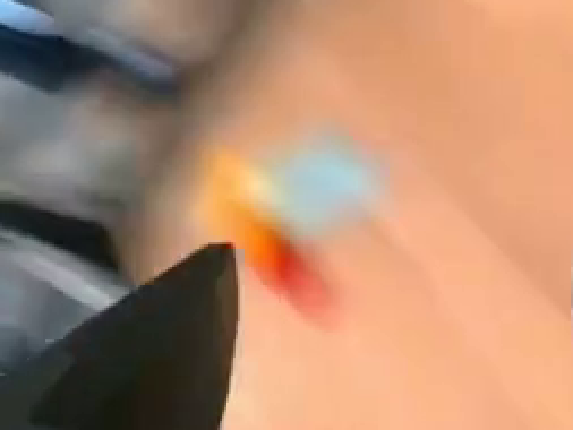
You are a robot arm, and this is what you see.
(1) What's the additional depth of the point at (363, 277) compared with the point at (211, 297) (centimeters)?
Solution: approximately 35.8 cm
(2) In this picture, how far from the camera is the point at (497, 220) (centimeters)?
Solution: approximately 37.0 cm
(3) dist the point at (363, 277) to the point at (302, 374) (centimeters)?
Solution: approximately 8.0 cm
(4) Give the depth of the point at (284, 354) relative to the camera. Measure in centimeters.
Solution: approximately 49.4 cm
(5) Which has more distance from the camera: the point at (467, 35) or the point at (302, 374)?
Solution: the point at (302, 374)
